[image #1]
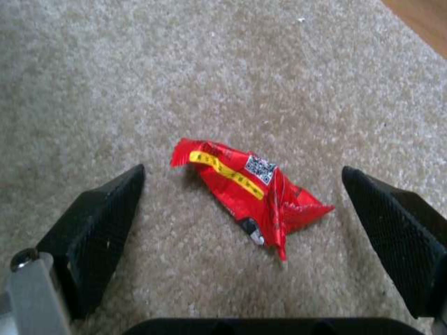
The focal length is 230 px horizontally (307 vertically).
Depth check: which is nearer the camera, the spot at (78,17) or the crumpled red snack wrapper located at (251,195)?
crumpled red snack wrapper located at (251,195)
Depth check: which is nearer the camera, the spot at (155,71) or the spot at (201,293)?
spot at (201,293)
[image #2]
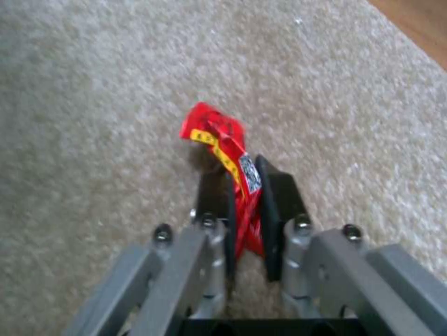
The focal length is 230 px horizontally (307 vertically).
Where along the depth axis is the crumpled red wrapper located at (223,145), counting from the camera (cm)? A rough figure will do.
11
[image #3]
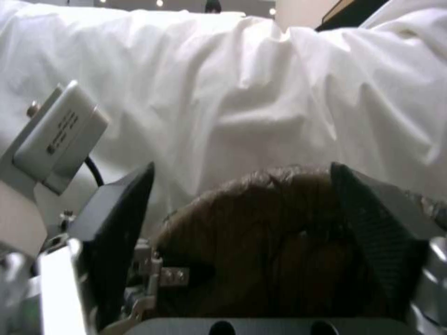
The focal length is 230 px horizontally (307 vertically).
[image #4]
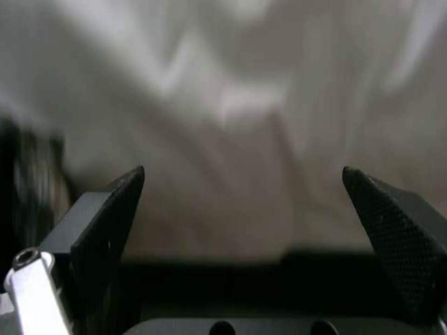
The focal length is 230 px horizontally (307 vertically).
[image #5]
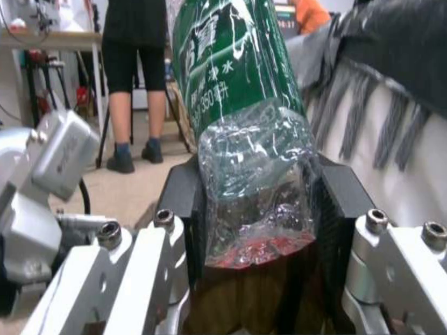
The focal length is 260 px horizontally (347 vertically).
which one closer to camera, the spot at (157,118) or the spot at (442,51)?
spot at (442,51)
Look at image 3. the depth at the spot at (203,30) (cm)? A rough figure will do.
30
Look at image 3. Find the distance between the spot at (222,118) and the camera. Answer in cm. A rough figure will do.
27
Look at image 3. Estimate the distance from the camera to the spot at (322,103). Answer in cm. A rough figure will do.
27
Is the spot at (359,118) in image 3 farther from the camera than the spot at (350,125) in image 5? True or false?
false
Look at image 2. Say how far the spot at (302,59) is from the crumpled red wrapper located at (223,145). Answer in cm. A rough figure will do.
12
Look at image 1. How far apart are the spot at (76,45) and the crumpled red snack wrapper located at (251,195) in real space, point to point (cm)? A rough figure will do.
14
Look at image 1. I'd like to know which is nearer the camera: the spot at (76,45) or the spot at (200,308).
spot at (200,308)
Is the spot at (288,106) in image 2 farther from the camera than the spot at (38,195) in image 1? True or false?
true
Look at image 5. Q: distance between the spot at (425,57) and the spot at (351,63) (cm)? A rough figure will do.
12
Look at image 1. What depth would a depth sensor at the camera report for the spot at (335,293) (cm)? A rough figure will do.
11
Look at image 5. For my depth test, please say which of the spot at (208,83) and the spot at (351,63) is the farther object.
spot at (351,63)
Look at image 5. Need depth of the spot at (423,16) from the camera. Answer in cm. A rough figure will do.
27
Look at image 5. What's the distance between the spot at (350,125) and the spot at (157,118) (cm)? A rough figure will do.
143
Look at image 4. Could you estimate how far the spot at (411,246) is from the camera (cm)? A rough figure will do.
8
